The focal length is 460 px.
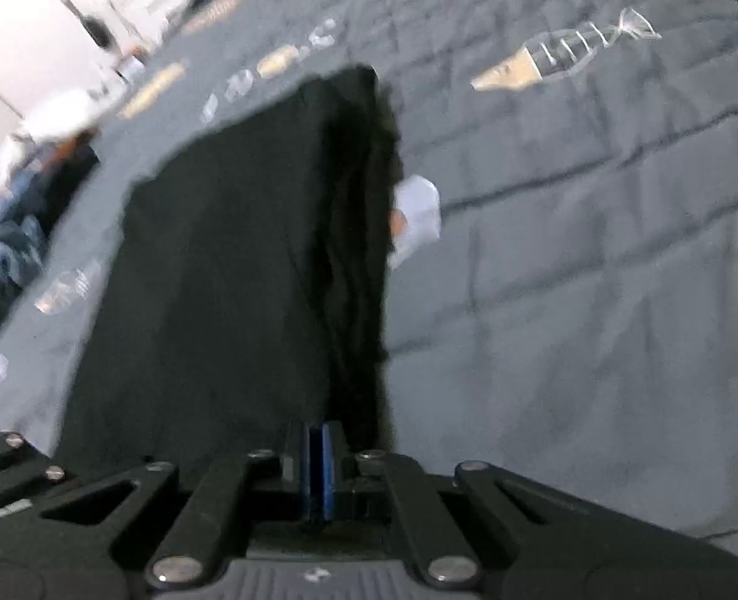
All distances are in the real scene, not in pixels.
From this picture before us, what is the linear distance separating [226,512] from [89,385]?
26.2 cm

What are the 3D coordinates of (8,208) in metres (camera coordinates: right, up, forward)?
(-0.638, 0.175, 0.647)

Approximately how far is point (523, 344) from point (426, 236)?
8.3 cm

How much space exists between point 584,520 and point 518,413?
0.327 ft

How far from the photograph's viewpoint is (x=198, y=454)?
0.605 ft

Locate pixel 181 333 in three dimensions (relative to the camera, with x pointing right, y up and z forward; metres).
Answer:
(-0.101, -0.017, 0.239)

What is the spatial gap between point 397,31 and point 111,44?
205.7cm

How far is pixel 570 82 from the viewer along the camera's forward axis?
24.2cm

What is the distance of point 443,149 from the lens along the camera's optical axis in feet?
0.881

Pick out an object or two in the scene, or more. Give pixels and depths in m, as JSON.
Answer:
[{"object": "white tag", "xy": [416, 208], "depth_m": 0.249}, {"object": "grey quilt", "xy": [604, 276], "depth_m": 0.169}]

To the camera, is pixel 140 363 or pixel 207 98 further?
pixel 207 98

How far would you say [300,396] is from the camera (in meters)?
0.173

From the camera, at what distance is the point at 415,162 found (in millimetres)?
274

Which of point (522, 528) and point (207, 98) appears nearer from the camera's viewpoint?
point (522, 528)

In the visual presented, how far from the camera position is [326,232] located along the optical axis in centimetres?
22.9

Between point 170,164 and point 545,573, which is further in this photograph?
point 170,164

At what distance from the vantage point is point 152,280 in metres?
0.295

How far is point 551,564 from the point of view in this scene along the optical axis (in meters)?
0.053
